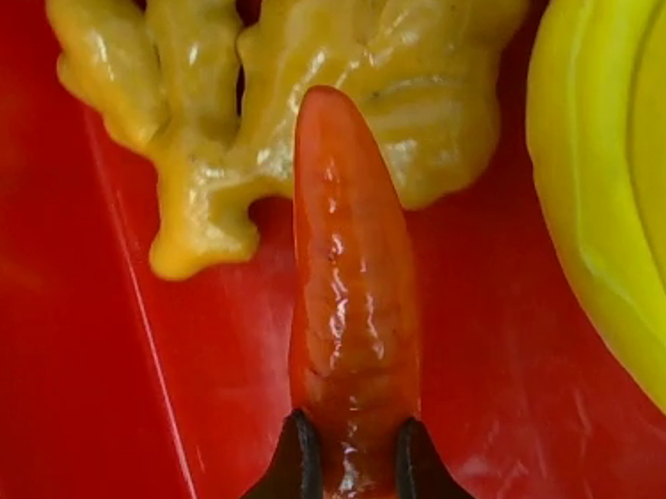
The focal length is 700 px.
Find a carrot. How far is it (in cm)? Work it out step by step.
Position in the image: (354, 343)
Endpoints: (290, 380), (418, 380)
Apparent span = 418 - 290 = 128 px
True span ≈ 2.5 cm
Depth = focal length · true span / apparent span = 700 · 2.5 / 128 = 13.7 cm
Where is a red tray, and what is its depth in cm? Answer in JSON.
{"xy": [109, 402], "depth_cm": 21.5}
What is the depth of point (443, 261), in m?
0.206
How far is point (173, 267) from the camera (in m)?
0.205
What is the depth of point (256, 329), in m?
0.226
